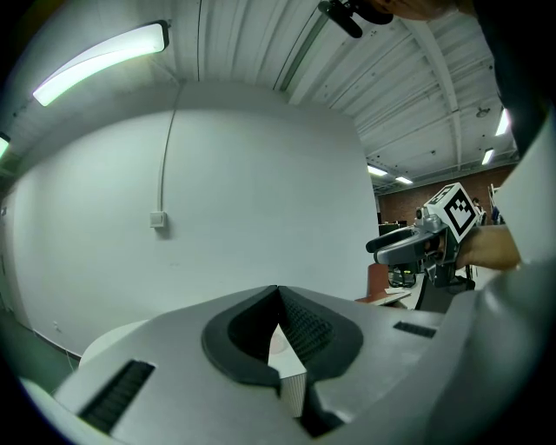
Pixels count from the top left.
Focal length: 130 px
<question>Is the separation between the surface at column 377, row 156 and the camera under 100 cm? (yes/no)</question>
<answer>no</answer>
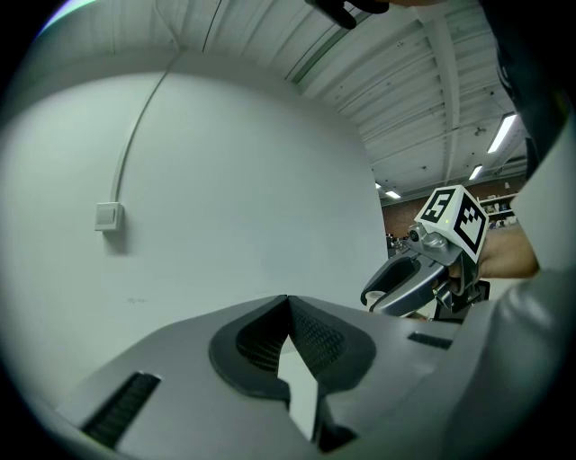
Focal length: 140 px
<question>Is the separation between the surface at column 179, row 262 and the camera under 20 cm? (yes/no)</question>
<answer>no</answer>
